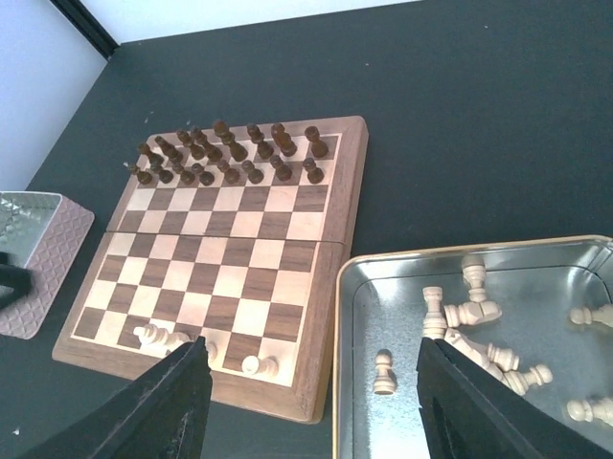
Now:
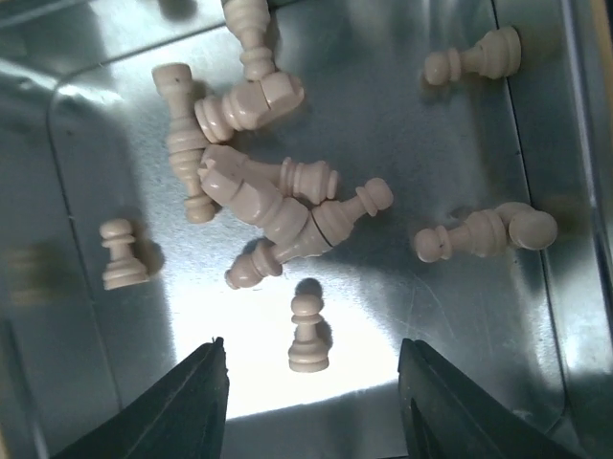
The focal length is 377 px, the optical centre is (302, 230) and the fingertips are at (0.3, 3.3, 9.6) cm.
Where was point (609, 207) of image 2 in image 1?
out of view
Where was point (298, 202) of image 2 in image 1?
[497, 367]
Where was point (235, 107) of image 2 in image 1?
[466, 312]
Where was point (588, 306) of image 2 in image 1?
out of view
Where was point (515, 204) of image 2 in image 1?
out of view
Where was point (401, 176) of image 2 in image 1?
[556, 368]
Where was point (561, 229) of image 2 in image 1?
out of view
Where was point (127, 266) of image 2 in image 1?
[387, 380]
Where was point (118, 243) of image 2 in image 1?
[383, 367]
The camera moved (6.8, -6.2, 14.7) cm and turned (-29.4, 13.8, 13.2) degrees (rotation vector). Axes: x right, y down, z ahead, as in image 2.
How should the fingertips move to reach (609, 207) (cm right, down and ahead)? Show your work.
Match in image 1: out of view, so can't triangulate
Depth by eye ≈ 8.4 cm
Right of the camera ≈ 7.0 cm
Down from the camera ≈ -0.5 cm
Offset = (right, down, depth) − fingertips = (7.0, -0.5, 8.4) − (0.3, 3.3, 9.6) = (6.7, -3.8, -1.2) cm
Between the fingers? no
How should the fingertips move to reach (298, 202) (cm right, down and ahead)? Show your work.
Match in image 1: (497, 367)
Lens distortion: small
Without the rotation = (497, 367) rotated by (29.4, -13.8, -13.2) degrees = (391, 132)
Parallax in x = 391 − 298 = 93 px
Pixels from centre = 391 − 302 = 89 px
Depth = (focal length × move right − pixels from centre × move ahead) / parallax = (377 × 6.8 − 89 × 14.7) / 93 = (2563.6 − 1308.3) / 93 = 1255.3 / 93 = 13.5 cm
Right of the camera = (x − centre x) × depth / focal length = (298 − 302) × 13.5 / 377 = -0.1 cm
Down from the camera = (y − centre y) × depth / focal length = (202 − 230) × 13.5 / 377 = -1.0 cm
Offset = (right, down, depth) − fingertips = (-0.1, -1.0, 13.5) − (0.3, 3.3, 9.6) = (-0.4, -4.3, 3.9) cm
Between the fingers? no
